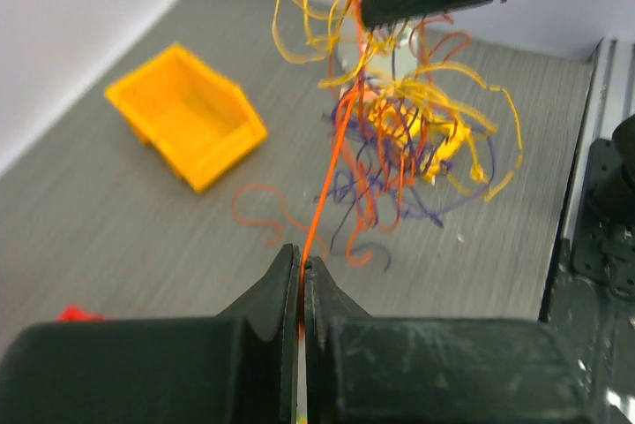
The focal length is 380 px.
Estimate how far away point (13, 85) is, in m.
0.532
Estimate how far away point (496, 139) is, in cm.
50.6
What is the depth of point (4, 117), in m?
0.537
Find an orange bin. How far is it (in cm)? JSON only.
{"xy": [186, 109], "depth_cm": 56.7}
